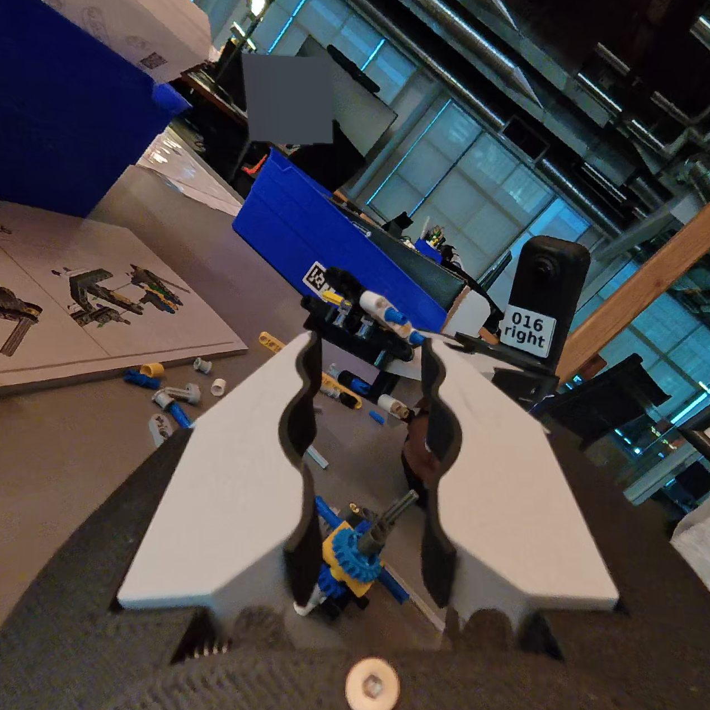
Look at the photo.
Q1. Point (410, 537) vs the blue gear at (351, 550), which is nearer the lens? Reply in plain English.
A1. Pretty sure it's the blue gear at (351, 550).

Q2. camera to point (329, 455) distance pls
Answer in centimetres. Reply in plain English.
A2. The depth is 29.0 centimeters.

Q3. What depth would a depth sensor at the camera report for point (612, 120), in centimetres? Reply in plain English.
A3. About 401.9 centimeters.

